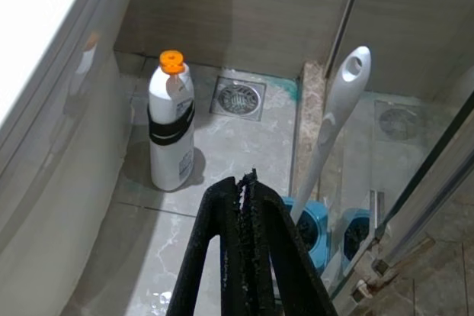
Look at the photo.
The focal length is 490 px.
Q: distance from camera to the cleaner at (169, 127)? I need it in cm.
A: Roughly 70.9 cm from the viewpoint.
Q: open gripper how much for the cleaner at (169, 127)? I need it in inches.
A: My estimate is 2.7 in.
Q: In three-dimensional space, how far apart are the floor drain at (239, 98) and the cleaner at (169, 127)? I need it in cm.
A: Roughly 30.4 cm in a straight line.
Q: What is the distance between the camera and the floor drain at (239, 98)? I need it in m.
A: About 0.965 m from the camera.
